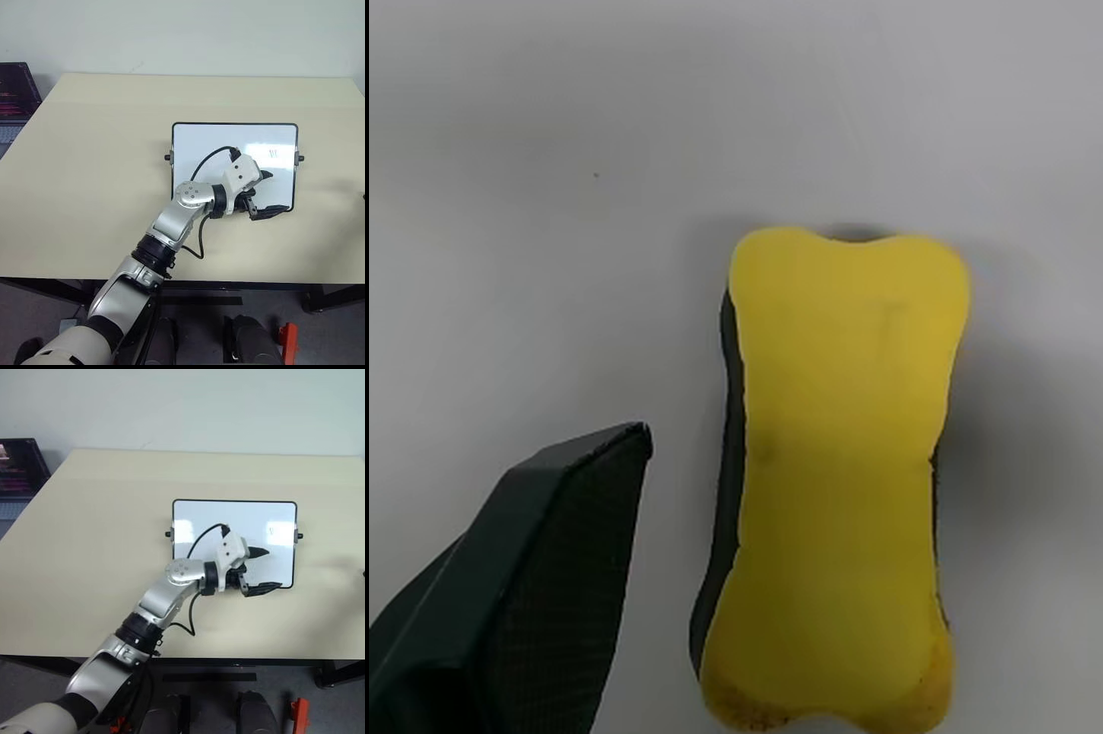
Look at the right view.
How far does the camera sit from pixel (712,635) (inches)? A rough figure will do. About 4 inches.
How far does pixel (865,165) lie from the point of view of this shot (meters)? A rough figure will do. About 0.14 meters.
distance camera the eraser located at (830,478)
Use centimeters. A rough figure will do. About 11 centimeters.
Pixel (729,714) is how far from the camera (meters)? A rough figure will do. About 0.11 meters.
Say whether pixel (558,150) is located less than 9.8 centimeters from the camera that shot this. No.
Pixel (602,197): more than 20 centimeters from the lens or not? No.
